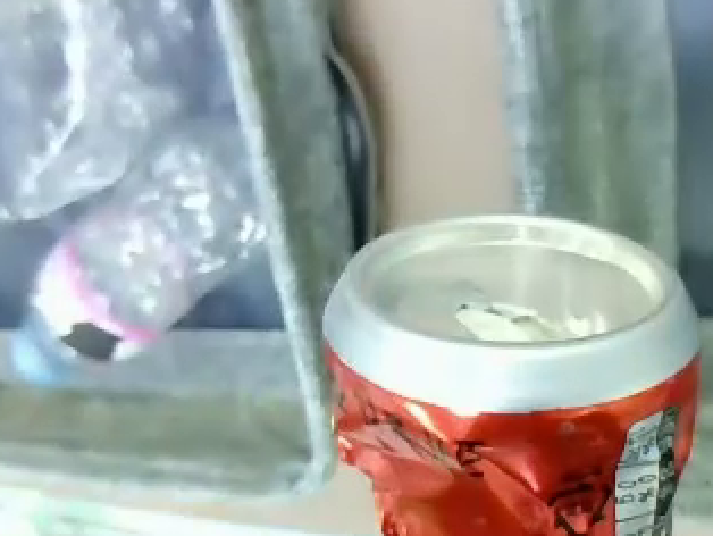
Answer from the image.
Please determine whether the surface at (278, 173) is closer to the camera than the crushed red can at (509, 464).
No
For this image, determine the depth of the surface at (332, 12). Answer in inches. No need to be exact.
Approx. 11 in
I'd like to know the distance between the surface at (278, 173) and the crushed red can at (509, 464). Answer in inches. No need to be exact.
Approx. 7 in
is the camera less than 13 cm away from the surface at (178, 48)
No
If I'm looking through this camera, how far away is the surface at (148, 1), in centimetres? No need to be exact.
Approx. 29 cm
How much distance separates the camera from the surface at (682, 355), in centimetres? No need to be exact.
Approx. 10 cm
